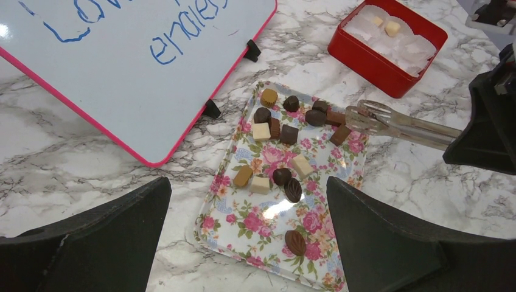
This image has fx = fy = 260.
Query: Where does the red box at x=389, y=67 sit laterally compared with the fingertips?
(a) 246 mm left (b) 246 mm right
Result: b
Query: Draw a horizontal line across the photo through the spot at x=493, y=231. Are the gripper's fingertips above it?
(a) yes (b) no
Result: a
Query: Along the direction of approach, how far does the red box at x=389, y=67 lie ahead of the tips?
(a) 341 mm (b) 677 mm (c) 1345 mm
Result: a
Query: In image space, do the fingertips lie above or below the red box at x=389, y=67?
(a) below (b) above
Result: a
